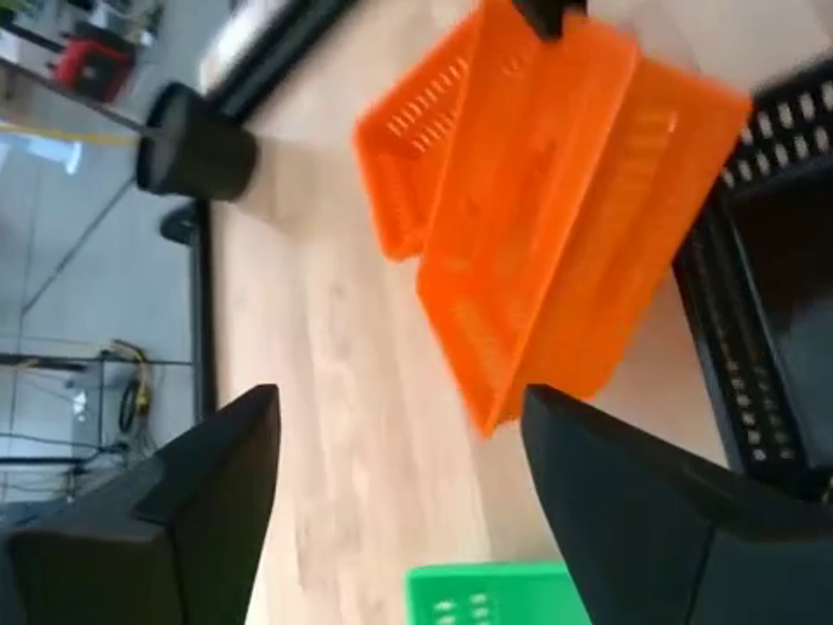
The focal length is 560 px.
(1) Relative to the gripper's fingertips, which is farther away, the green basket at (474, 592) or the orange basket at (547, 171)?
Solution: the green basket
(2) hey, in this photo is the orange basket at (547, 171) on the left or right side of the corner black basket at (814, 165)?
Solution: left
(3) Should the gripper go down or up in the frame to narrow its gap to the corner black basket at (814, 165)?
Solution: up
